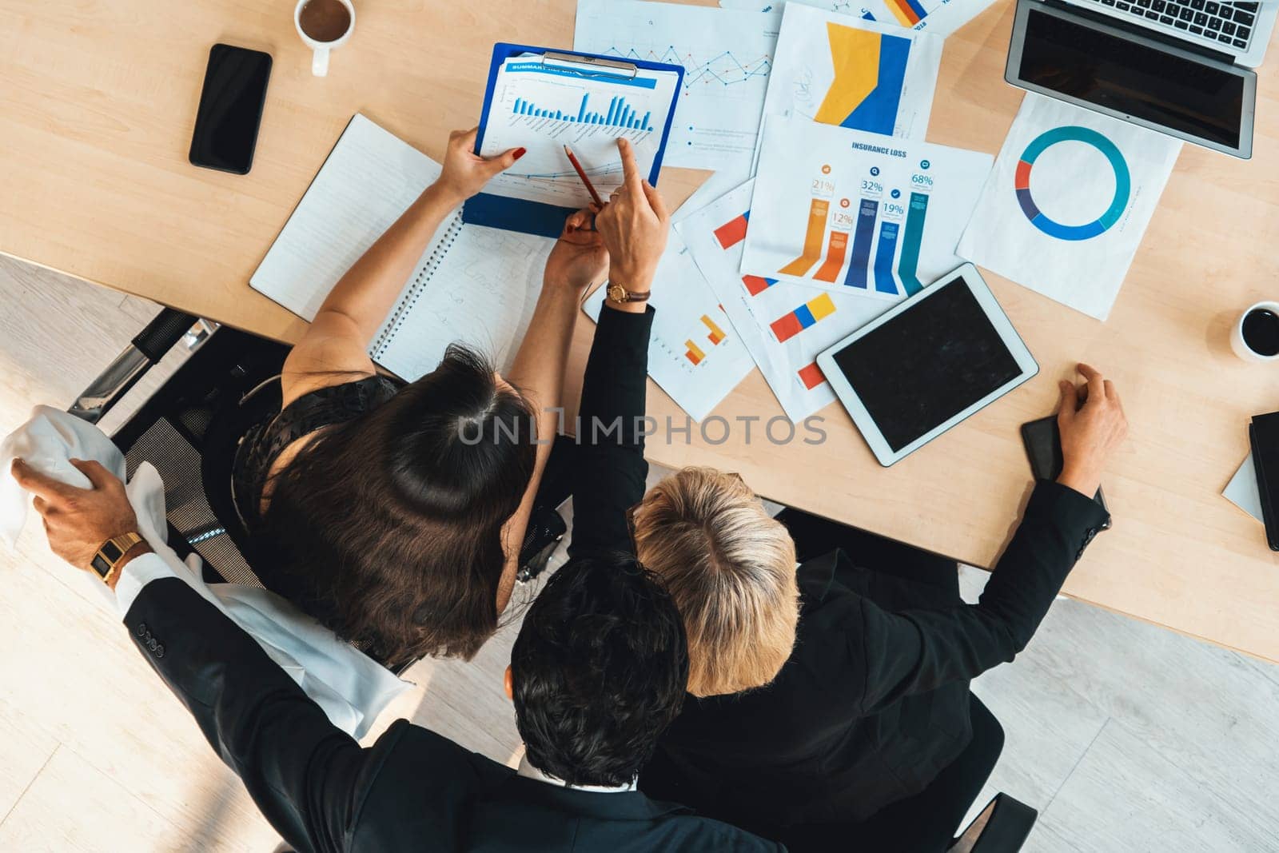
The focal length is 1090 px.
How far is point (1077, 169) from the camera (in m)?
1.327
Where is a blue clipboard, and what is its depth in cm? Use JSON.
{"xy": [531, 209], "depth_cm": 132.4}
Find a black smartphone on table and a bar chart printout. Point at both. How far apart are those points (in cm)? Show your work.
Black smartphone on table: at (230, 109), depth ≈ 132.2 cm
Bar chart printout: at (857, 210), depth ≈ 131.9 cm
Gap in the image plane ≈ 76.8 cm
Depth gap = 132.2 − 131.9 = 0.3 cm
Straight-line distance = √(gap in the image plane² + depth gap²) = √(76.8² + 0.3²) = 76.8 cm
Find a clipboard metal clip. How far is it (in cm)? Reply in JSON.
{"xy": [590, 65], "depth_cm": 123.7}
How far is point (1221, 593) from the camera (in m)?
1.296
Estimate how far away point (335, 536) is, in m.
1.102
